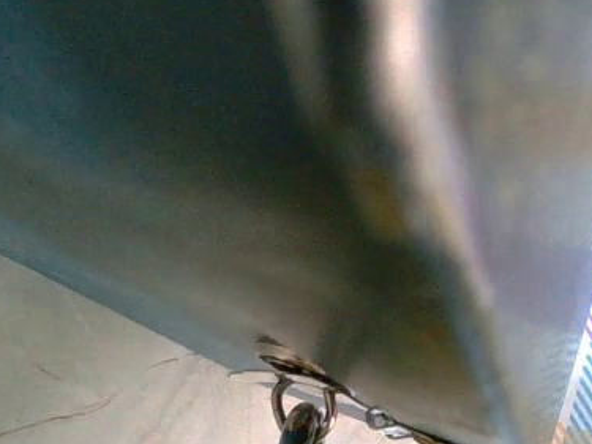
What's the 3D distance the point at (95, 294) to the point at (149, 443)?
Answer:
1.8 inches
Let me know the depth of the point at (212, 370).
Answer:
5.7 inches
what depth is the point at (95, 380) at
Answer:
4.4 inches
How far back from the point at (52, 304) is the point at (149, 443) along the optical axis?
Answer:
1.2 inches
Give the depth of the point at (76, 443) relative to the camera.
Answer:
4.3 inches
